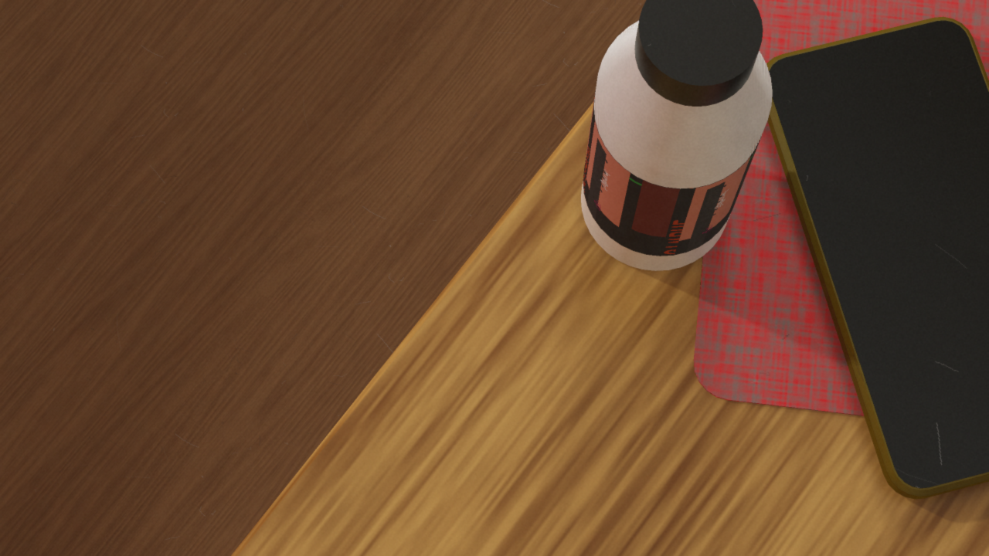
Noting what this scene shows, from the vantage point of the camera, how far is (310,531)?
516 mm

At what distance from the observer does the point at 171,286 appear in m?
1.234

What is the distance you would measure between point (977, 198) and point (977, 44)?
56 millimetres

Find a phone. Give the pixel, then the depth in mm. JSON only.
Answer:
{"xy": [899, 234], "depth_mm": 533}

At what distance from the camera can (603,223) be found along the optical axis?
0.521m

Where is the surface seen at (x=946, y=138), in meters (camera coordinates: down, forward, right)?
(-0.043, 0.542, 0.139)

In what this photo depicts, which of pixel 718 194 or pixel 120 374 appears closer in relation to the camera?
pixel 718 194

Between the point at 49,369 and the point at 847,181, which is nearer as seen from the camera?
the point at 847,181

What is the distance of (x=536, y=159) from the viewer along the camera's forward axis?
1.262 m

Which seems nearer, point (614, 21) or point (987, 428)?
point (987, 428)

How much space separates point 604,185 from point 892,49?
0.118 meters

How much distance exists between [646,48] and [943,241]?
0.152m

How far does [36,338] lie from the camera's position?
1.223 meters

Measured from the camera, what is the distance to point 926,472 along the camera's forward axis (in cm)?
51.2

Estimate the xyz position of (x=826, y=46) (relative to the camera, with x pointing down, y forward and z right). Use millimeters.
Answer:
(-72, 552, 103)

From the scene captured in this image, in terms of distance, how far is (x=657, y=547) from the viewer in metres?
0.515

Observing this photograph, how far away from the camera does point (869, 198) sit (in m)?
0.537

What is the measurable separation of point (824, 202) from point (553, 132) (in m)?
0.738
